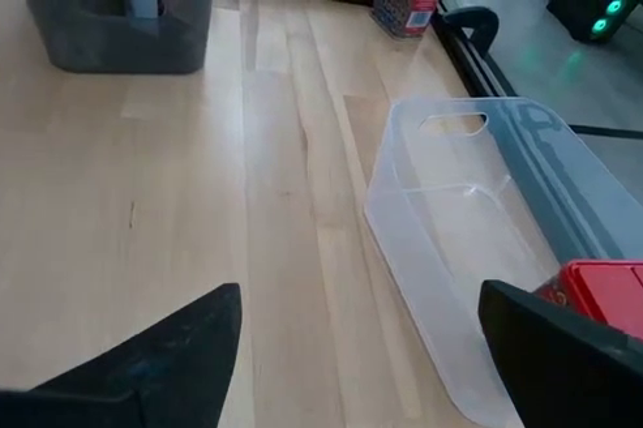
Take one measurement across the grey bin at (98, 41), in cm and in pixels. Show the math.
Real size ~ 11.7 cm
Edges: (42, 37), (206, 37)
Apparent size = 206 - 42 = 164 px
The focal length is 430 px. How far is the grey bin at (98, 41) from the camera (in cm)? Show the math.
Distance from the camera = focal length * real size / apparent size = 430 * 11.7 / 164 = 30.7 cm
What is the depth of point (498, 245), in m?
0.329
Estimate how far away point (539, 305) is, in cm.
8.8
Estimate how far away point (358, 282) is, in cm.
28.1
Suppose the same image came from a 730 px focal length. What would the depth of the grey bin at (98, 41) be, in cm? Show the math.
Distance from the camera = focal length * real size / apparent size = 730 * 11.7 / 164 = 52.1 cm
